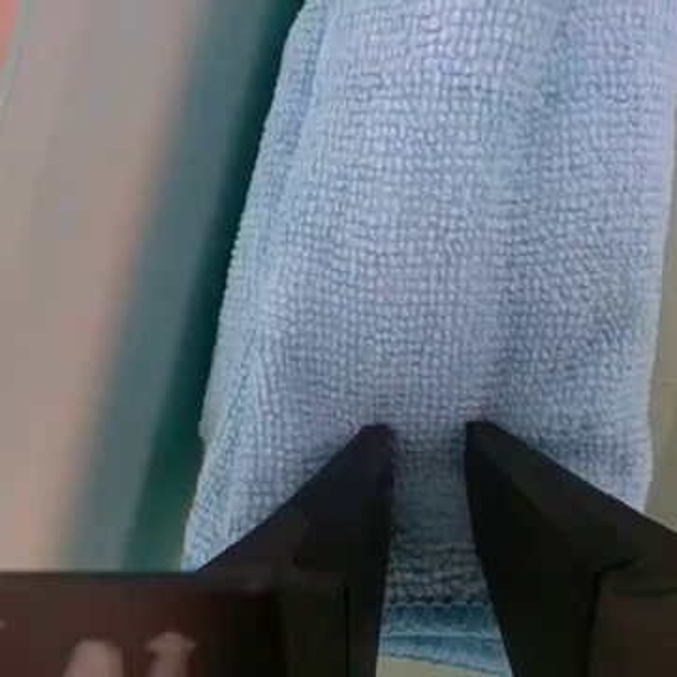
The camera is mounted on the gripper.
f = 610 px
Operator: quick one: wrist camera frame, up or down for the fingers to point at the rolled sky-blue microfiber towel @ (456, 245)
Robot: up
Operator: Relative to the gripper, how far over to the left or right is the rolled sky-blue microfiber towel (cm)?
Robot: 0.5 centimetres right
